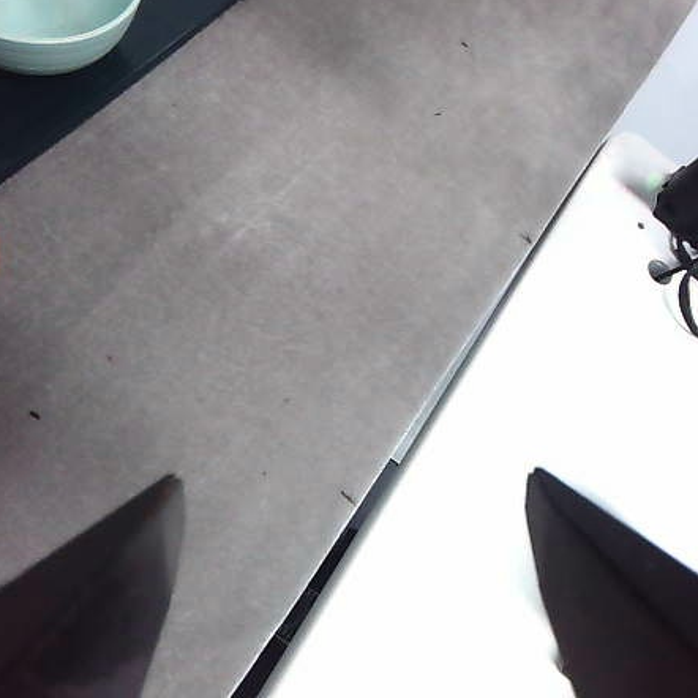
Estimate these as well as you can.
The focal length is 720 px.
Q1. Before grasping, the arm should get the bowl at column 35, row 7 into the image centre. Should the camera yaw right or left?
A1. left

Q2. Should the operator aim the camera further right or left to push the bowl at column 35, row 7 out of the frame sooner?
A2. right

